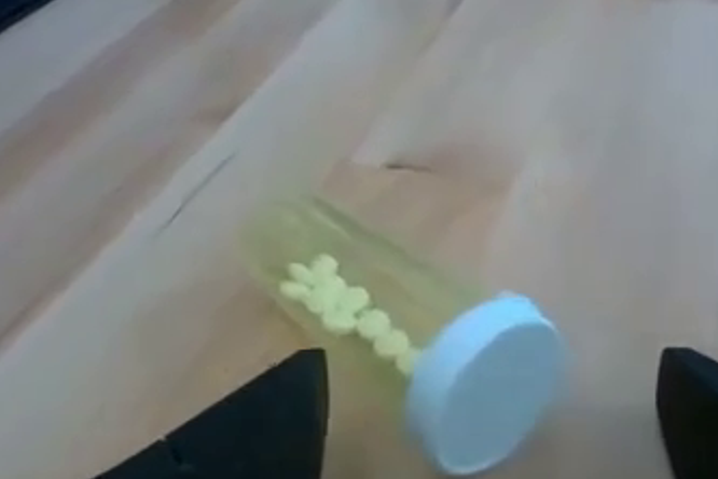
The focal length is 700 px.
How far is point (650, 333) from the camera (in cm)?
13.0
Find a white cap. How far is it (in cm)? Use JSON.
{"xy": [488, 370], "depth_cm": 9.7}
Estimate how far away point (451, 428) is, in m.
0.099
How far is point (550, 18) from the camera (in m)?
0.223
